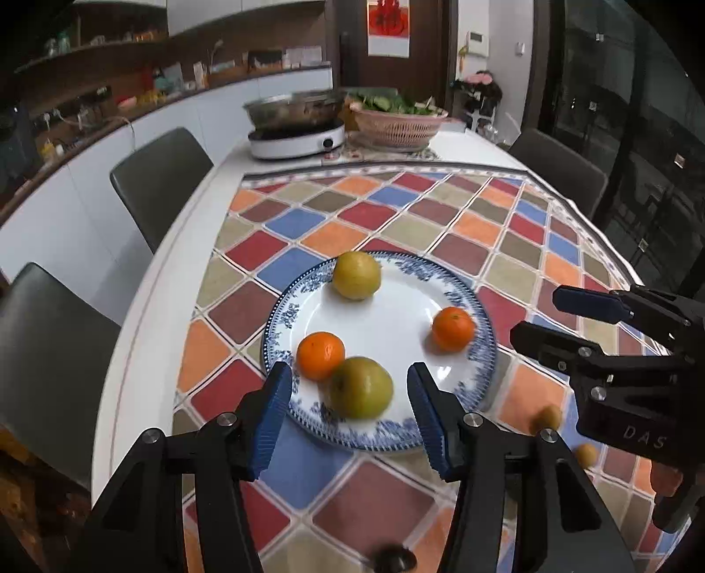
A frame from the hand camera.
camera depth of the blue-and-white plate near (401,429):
18 centimeters
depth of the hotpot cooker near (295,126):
51 centimeters
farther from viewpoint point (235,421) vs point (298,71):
point (298,71)
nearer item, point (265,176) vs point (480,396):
point (480,396)
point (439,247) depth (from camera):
33 centimeters
